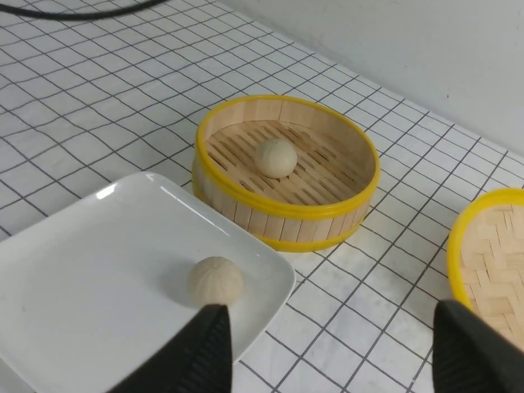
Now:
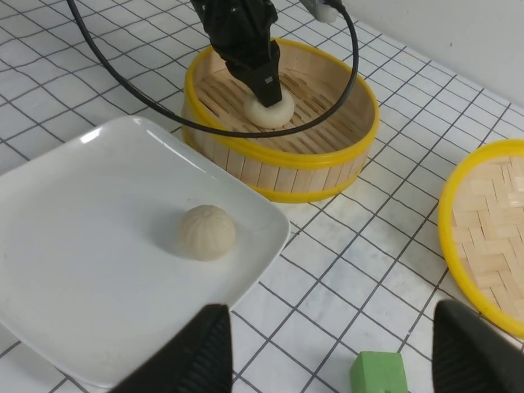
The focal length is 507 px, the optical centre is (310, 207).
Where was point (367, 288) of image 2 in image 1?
[371, 336]
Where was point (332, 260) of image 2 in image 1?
[336, 307]
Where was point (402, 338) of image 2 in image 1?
[406, 386]
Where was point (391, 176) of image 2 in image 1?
[392, 223]
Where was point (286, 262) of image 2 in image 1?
[292, 310]
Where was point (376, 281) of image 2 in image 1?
[380, 329]
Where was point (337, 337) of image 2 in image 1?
[342, 386]
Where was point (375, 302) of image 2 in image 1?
[379, 349]
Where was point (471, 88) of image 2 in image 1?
[468, 137]
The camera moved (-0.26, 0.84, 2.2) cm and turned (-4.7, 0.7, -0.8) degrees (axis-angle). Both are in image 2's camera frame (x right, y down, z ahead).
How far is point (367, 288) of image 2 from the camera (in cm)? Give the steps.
Match in image 1: (371, 336)
Lens distortion: small
Corrected for the turn = (371, 336) rotated by (4.7, -0.7, 0.8) degrees = (362, 293)
Disparity in x = 362 - 367 = -5 px, too small to triangulate
Depth ≈ 49.3 cm
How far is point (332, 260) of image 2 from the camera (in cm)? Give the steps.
Match in image 1: (336, 307)
Lens distortion: small
Corrected for the turn = (336, 307) rotated by (4.7, -0.7, 0.8) degrees = (328, 265)
Disparity in y = 265 - 260 = 5 px, too small to triangulate
Depth ≈ 50.6 cm
